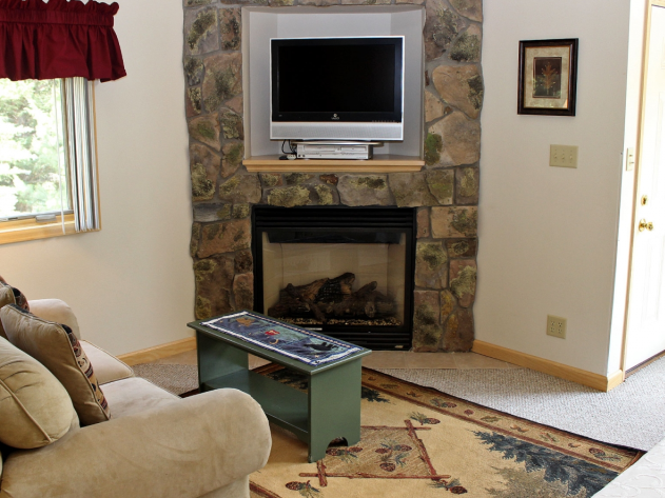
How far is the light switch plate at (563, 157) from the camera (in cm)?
364.5
